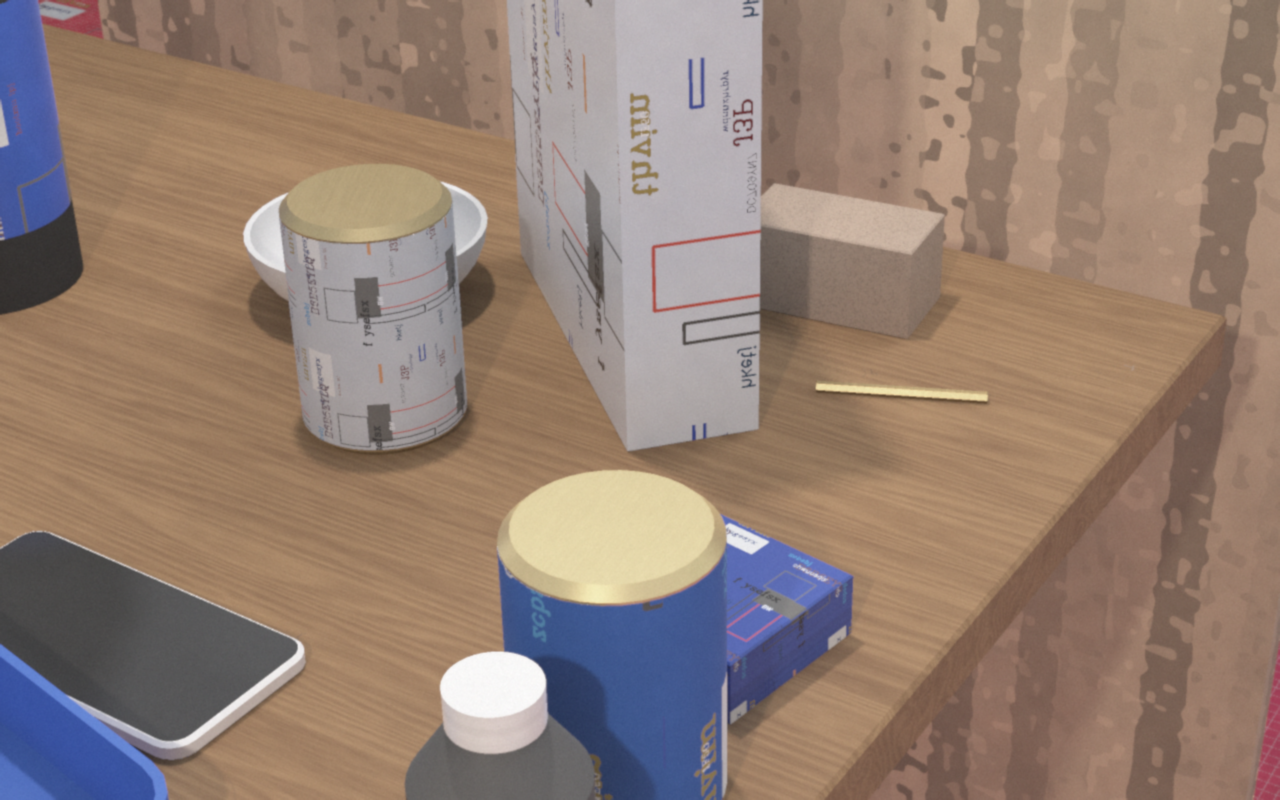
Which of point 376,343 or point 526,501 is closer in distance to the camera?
point 526,501

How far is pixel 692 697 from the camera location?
673 millimetres

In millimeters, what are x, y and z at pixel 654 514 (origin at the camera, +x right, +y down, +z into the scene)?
(5, 37, 677)

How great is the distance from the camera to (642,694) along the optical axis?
0.662 meters

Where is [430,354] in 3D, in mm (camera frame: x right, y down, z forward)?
(-90, -20, 903)

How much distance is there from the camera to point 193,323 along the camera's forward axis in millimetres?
1031

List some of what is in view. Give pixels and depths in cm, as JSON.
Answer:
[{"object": "phone", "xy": [136, 645], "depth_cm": 79.2}]

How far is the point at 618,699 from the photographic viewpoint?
2.171 feet

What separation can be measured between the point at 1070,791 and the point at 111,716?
32.60 inches

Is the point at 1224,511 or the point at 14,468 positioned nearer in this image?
the point at 14,468

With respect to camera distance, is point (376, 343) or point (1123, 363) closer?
point (376, 343)

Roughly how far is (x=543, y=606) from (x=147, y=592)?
0.236 meters

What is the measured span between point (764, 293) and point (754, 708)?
309mm

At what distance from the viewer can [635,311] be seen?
0.885m

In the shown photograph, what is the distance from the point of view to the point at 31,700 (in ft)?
2.399

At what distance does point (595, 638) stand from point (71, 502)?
336mm

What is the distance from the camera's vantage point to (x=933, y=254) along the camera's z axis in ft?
3.317

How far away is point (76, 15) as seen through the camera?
140.86 inches
